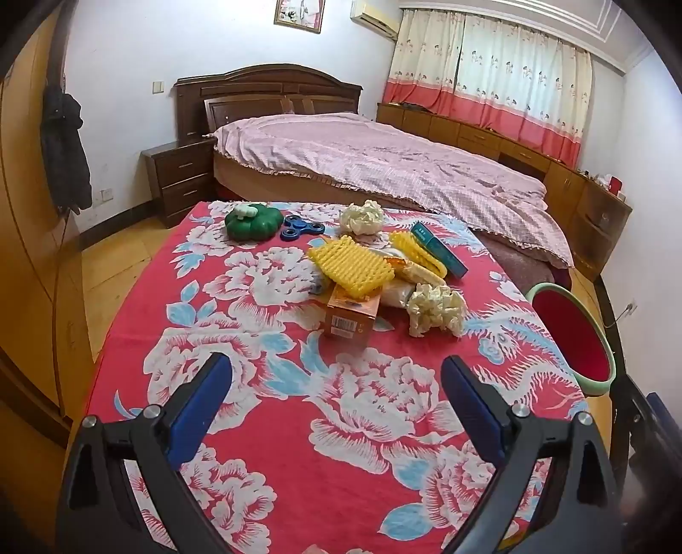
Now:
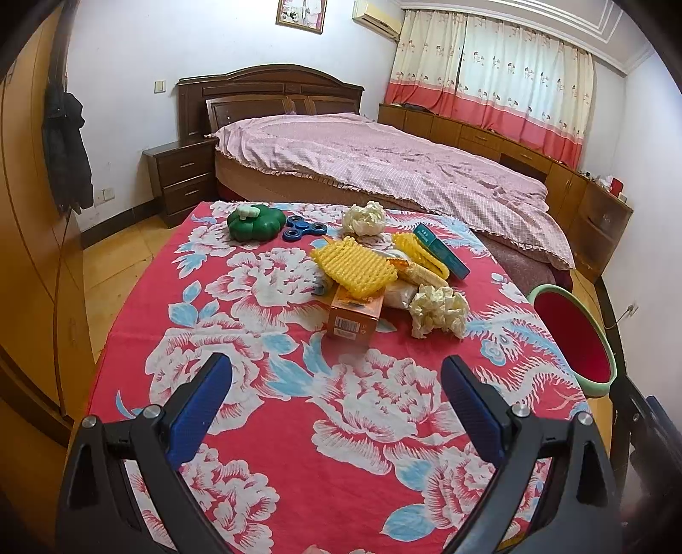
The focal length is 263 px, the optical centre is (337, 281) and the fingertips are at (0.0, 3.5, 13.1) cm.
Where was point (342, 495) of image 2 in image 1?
[340, 495]
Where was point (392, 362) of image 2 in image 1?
[390, 361]
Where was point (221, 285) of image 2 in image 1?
[219, 285]
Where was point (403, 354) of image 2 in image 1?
[400, 353]
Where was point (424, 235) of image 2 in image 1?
[422, 234]
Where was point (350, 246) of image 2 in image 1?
[347, 245]
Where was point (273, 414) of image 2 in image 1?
[270, 413]
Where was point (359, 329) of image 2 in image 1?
[356, 328]
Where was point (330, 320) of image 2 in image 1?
[327, 319]
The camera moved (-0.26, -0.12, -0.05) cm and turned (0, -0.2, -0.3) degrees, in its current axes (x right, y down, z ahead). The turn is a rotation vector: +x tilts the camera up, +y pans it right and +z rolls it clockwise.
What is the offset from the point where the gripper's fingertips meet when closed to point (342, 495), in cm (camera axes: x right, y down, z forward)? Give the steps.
Match in image 1: (340, 495)
Lens distortion: too large to triangulate
Estimated depth ≈ 13.9 cm
Right of the camera ≈ 0.4 cm
Down from the camera ≈ 15.0 cm
Offset = (right, down, depth) − fingertips = (0.4, 15.0, 13.9) − (0.0, 3.5, 13.1) = (0.4, 11.5, 0.8) cm
Would closing now pinch that exact spot? no
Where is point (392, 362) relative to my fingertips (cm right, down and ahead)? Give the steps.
Match in image 1: (390, 361)
Lens distortion: small
With the camera's turn undone = (390, 361) rotated by (0, 0.2, 0.3) degrees = (391, 361)
Parallax in x = 391 − 392 = -1 px, too small to triangulate
Estimated depth ≈ 23.6 cm
Right of the camera ≈ 5.2 cm
Down from the camera ≈ 7.6 cm
Offset = (right, down, depth) − fingertips = (5.2, 7.6, 23.6) − (0.0, 3.5, 13.1) = (5.2, 4.1, 10.5) cm
Would closing now pinch that exact spot? no
